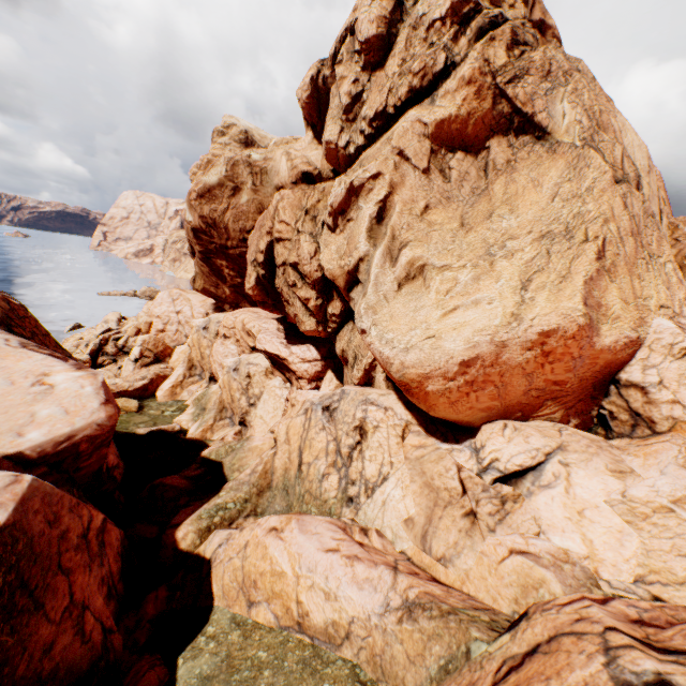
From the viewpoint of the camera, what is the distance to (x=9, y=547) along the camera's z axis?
25.7ft

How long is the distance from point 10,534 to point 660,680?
477 inches

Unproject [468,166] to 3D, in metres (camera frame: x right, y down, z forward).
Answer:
(6.33, -8.86, 17.23)

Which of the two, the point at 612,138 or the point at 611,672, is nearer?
the point at 611,672

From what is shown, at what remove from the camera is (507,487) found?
13141mm

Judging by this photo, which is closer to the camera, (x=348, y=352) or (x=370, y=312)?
(x=370, y=312)

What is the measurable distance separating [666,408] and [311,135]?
27135 mm

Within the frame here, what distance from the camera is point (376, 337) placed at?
13.4m

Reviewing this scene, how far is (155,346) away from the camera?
131 feet

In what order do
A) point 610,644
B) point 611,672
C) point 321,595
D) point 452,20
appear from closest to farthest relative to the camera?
1. point 611,672
2. point 610,644
3. point 321,595
4. point 452,20

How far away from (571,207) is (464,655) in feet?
55.2

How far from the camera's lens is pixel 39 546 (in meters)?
8.60

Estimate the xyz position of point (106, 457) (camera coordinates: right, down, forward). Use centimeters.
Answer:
(-970, 469, 1408)

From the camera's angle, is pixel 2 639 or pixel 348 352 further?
pixel 348 352

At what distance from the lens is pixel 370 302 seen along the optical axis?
14086 mm

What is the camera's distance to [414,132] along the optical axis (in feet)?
53.7

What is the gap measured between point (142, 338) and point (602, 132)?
143 feet

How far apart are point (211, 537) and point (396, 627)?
29.3ft

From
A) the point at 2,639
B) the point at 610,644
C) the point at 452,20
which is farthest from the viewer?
the point at 452,20

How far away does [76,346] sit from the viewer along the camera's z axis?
143 feet

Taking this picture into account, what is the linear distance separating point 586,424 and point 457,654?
41.1ft

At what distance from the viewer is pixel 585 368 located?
14.4m

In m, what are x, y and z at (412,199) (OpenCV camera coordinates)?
(3.24, -6.71, 16.09)
